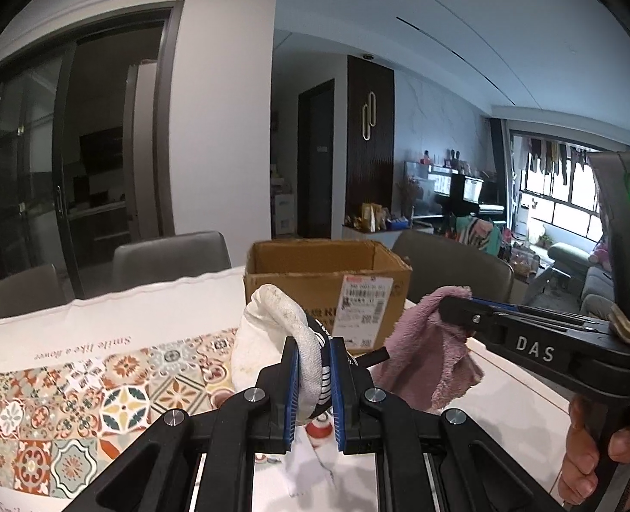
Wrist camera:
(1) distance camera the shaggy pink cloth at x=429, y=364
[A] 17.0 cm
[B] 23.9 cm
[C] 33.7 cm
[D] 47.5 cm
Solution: [A] 17.0 cm
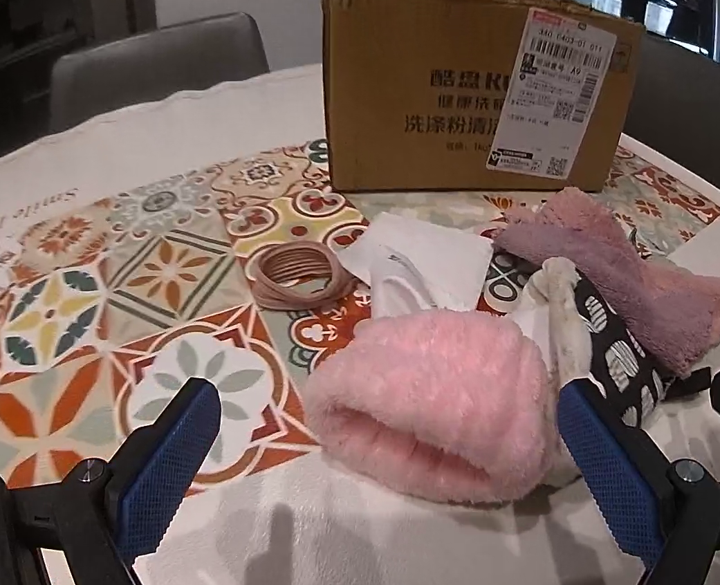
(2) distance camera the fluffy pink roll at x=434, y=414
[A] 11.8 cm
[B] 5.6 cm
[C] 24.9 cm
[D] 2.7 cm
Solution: [A] 11.8 cm
